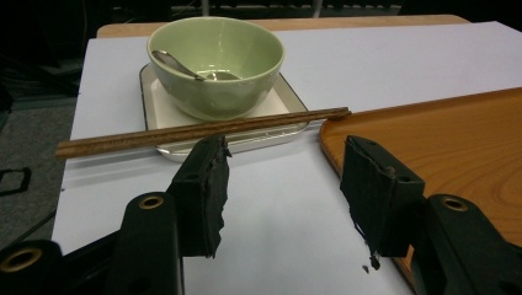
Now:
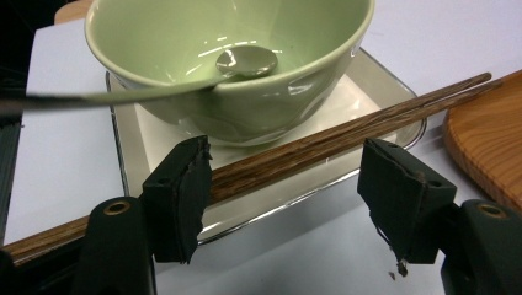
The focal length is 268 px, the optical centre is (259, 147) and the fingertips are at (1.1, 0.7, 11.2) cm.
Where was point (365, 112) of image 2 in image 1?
[278, 112]
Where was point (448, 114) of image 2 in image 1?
[323, 125]
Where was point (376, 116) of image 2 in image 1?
[282, 115]
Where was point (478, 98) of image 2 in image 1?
[343, 120]
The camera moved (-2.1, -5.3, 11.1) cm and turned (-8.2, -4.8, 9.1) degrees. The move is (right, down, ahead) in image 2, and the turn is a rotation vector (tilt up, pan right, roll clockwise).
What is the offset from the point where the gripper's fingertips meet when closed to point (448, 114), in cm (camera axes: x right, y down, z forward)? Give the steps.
In image 1: (323, 125)
Lens distortion: small
Without the rotation = (323, 125) rotated by (8.2, 4.8, -9.1) degrees = (342, 72)
Parallax in x = 342 - 448 = -106 px
Pixels from centre = 342 - 259 = 83 px
Depth = (focal length * move right - pixels from centre * move ahead) / parallax = (268 * (-2.1) - 83 * 11.1) / (-106) = (-562.8 - 921.3) / (-106) = -1484.1 / (-106) = 14.0 cm
Right of the camera = (x - centre x) * depth / focal length = (448 - 259) * 14.0 / 268 = 9.9 cm
Down from the camera = (y - centre y) * depth / focal length = (114 - 147) * 14.0 / 268 = -1.7 cm
Offset = (right, down, depth) - fingertips = (9.9, -1.7, 14.0) - (1.1, 0.7, 11.2) = (8.8, -2.4, 2.8) cm
Between the fingers? no
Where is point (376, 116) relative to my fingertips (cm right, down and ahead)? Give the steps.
In image 1: (282, 115)
Lens distortion: small
Without the rotation = (282, 115) rotated by (8.2, 4.8, -9.1) degrees = (297, 70)
Parallax in x = 297 - 376 = -79 px
Pixels from centre = 297 - 259 = 38 px
Depth = (focal length * move right - pixels from centre * move ahead) / parallax = (268 * (-2.1) - 38 * 11.1) / (-79) = (-562.8 - 421.8) / (-79) = -984.6 / (-79) = 12.5 cm
Right of the camera = (x - centre x) * depth / focal length = (376 - 259) * 12.5 / 268 = 5.5 cm
Down from the camera = (y - centre y) * depth / focal length = (116 - 147) * 12.5 / 268 = -1.4 cm
Offset = (right, down, depth) - fingertips = (5.5, -1.4, 12.5) - (1.1, 0.7, 11.2) = (4.4, -2.1, 1.3) cm
Between the fingers? no
